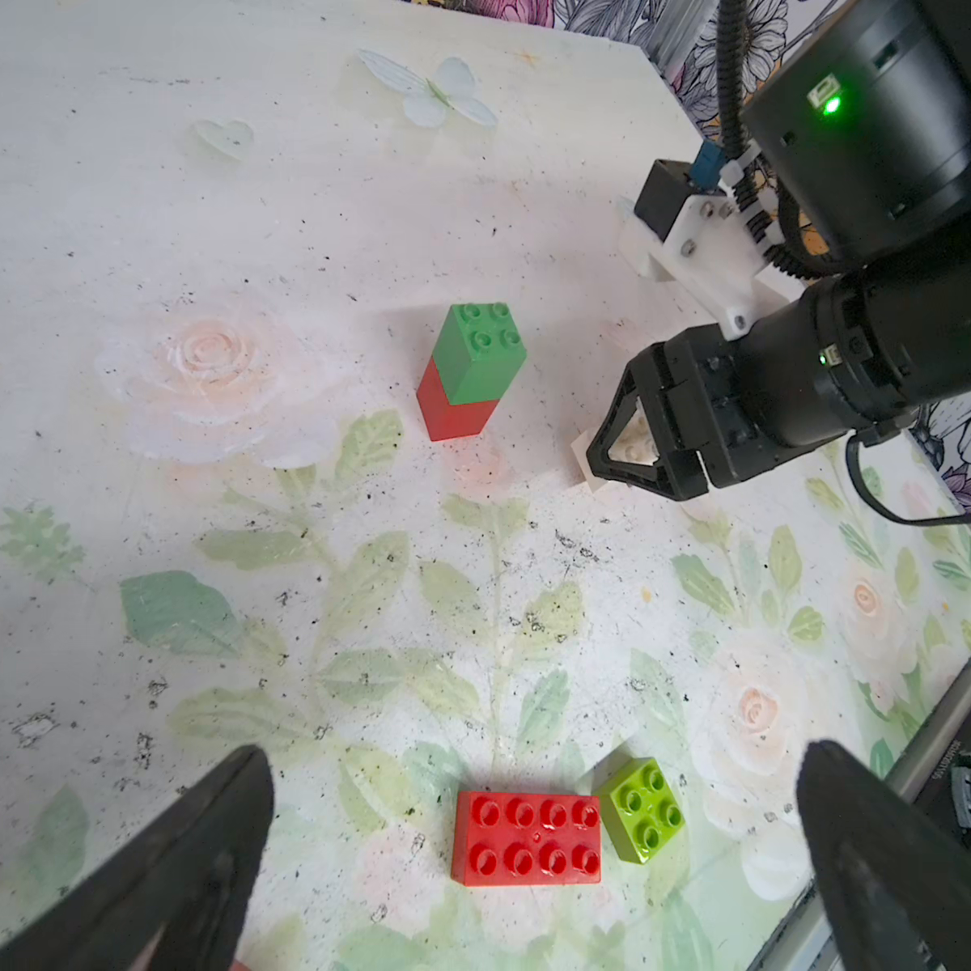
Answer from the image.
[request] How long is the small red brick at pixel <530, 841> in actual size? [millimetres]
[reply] 66 millimetres.
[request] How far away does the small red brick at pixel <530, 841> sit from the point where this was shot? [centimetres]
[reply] 23.6 centimetres.
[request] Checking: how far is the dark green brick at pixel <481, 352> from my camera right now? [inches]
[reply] 10.4 inches.
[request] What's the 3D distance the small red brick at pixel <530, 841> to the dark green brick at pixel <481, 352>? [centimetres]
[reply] 20.7 centimetres.
